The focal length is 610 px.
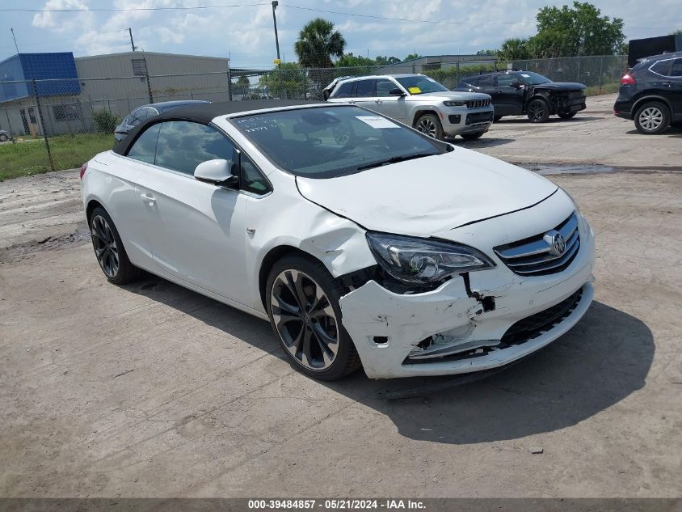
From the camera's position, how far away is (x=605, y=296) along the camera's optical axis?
4.58 meters

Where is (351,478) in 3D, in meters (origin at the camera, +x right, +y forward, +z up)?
(0.05, 2.84, -1.03)

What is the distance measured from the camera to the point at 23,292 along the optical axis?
593 cm

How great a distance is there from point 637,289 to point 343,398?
258 cm

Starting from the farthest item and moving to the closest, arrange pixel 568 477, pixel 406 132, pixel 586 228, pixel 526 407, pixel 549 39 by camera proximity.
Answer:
pixel 549 39, pixel 406 132, pixel 586 228, pixel 526 407, pixel 568 477

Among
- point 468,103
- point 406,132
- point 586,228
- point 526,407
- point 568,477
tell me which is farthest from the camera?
point 468,103

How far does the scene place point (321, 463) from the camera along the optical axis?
2.99 m

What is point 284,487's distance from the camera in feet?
9.27

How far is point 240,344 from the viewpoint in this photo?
14.4ft

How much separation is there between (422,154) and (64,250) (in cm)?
501

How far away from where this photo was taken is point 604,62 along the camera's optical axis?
35.1m

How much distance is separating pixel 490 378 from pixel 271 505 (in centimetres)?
152

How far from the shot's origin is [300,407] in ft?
11.5

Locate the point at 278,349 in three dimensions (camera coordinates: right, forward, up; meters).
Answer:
(-0.44, 4.27, -0.65)

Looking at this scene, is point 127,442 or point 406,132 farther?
point 406,132

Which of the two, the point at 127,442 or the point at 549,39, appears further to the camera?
the point at 549,39

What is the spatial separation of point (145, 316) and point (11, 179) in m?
11.8

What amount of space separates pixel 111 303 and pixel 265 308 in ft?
6.88

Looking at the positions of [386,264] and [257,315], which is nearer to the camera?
[386,264]

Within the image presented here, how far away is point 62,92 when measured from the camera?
39800 mm

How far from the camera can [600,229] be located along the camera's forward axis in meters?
6.29

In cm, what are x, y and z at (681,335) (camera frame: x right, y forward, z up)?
(217, 389, -50)

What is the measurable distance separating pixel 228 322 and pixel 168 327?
47 centimetres
